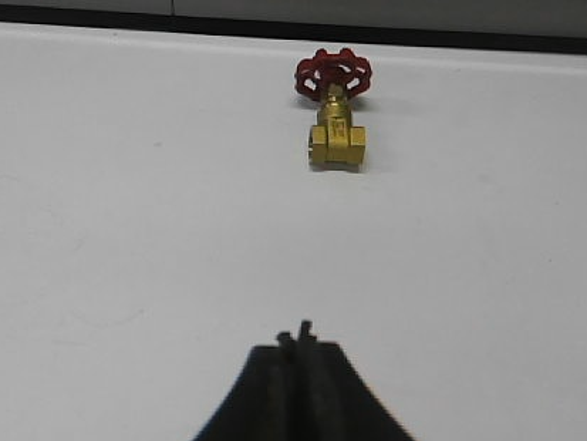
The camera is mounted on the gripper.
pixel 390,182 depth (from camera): 0.449 m
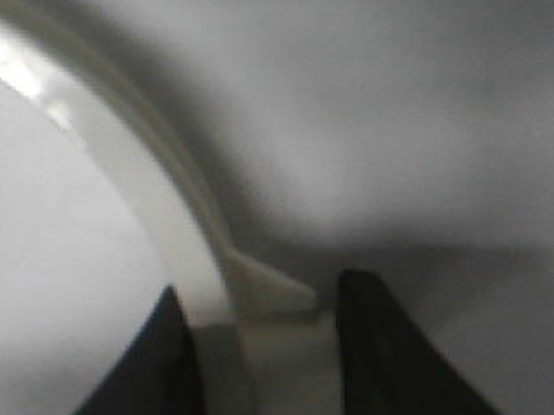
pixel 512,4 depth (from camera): 0.116 m
